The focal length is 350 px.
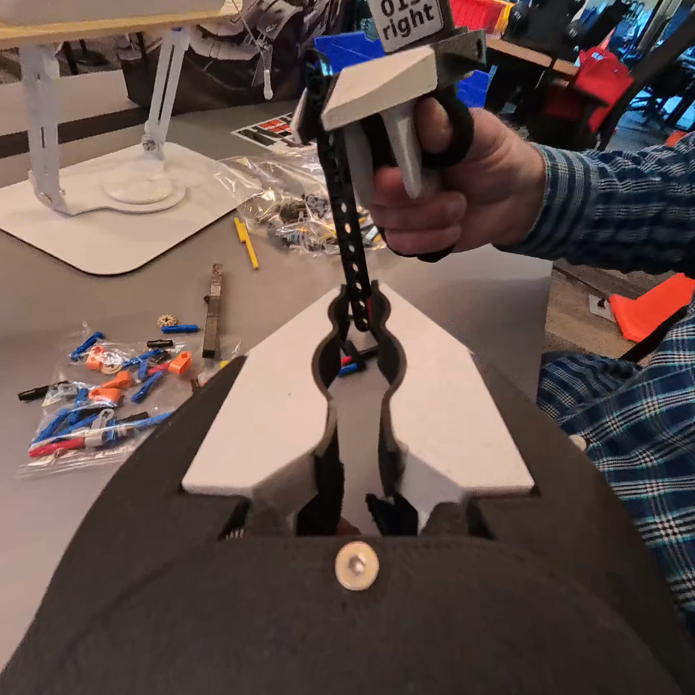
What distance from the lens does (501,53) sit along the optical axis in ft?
4.665

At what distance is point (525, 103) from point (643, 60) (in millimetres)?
570

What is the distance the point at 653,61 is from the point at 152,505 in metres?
2.568

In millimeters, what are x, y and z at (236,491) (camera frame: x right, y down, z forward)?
(-20, 25, 65)

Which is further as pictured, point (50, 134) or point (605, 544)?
point (50, 134)

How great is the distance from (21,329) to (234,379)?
253 mm

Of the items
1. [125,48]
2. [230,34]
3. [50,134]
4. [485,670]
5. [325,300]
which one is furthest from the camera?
[230,34]

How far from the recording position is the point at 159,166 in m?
0.392

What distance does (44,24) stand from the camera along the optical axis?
188 mm

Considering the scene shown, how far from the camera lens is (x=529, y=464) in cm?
6.7

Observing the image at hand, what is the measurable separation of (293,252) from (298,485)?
1.026 ft

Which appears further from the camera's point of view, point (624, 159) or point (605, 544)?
point (624, 159)

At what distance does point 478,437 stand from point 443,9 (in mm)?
250

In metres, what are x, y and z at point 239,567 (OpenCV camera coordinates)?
(-0.015, 0.030, 0.052)

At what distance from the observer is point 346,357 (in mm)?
277

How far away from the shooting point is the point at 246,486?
66 millimetres

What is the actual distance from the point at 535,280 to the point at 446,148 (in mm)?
284

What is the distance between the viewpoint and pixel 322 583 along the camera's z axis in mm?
50

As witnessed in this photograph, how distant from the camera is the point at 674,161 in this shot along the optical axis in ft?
0.883

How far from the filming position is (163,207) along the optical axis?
1.138 feet

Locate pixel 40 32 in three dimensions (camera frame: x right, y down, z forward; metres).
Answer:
(-0.171, -0.177, 0.189)

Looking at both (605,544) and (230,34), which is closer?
(605,544)

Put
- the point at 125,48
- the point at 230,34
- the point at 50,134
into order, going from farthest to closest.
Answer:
the point at 230,34
the point at 125,48
the point at 50,134
